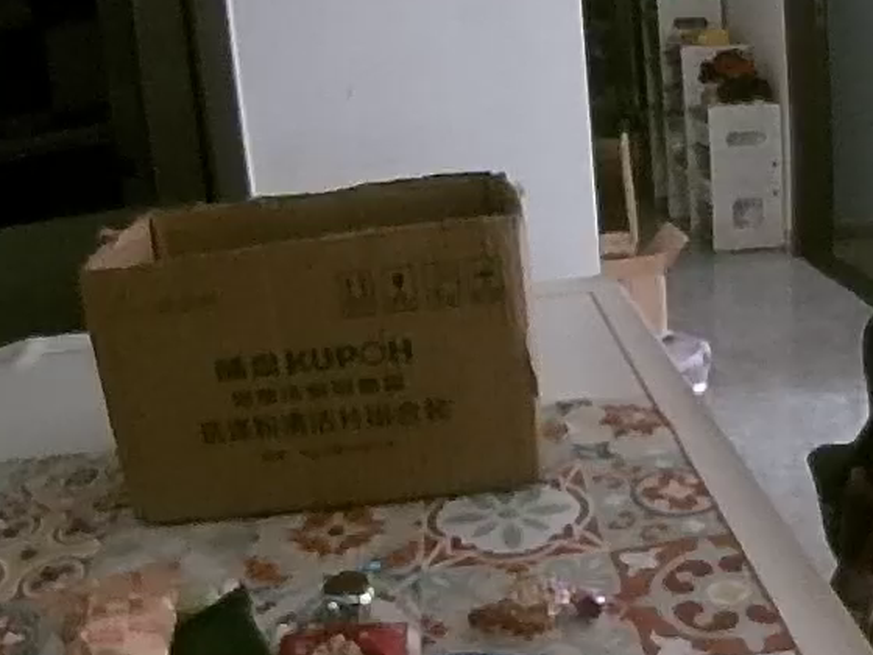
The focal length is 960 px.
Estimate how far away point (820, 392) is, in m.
2.40
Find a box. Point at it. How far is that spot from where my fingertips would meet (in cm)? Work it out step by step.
Where the fingertips would meet: at (504, 645), depth ≈ 12.9 cm
Box: at (311, 351), depth ≈ 48.2 cm
Forward = object depth - fingertip depth = 48.2 - 12.9 = 35.3 cm
Right of the fingertips ≈ -9.5 cm
Down from the fingertips ≈ -5.1 cm
Total distance = sqrt(forward^2 + right^2 + down^2) = sqrt(35.3^2 + (-9.5)^2 + (-5.1)^2) = 36.9 cm
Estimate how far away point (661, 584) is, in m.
0.43
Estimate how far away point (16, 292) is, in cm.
94.3
